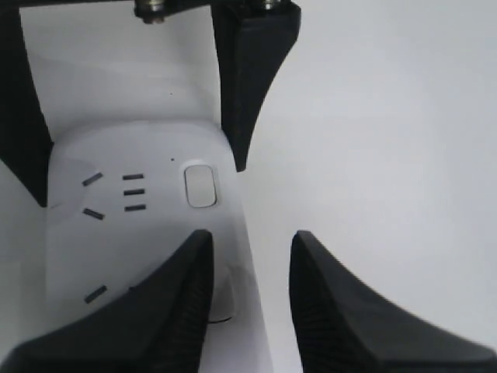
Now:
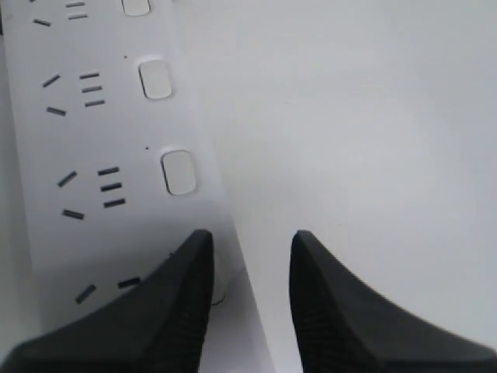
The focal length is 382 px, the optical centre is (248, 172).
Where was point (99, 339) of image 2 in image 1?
on the gripper
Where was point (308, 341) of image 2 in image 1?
on the gripper
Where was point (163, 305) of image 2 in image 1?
on the gripper
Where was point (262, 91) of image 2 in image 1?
hidden
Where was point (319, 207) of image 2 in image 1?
out of view
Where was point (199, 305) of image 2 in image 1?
on the gripper
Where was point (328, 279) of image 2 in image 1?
on the gripper
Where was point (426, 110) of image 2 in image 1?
out of view
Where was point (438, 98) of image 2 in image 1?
out of view
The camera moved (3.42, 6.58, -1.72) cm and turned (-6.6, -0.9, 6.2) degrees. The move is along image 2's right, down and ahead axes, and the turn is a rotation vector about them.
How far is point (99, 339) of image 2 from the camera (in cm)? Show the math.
In image 1: it moves with the camera, so can't triangulate
Depth ~ 5.8 cm
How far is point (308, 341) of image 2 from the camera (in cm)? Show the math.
In image 1: it moves with the camera, so can't triangulate
Depth ~ 9.4 cm
